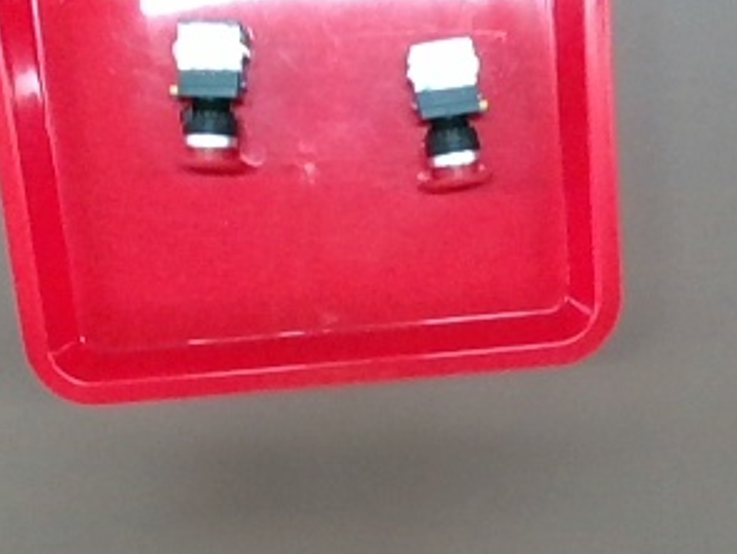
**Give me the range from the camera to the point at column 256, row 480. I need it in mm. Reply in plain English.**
The distance between the lens and the point at column 256, row 480 is 577 mm.

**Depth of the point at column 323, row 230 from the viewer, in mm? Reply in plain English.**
The camera is separated from the point at column 323, row 230 by 551 mm.

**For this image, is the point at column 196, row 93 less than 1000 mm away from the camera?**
Yes

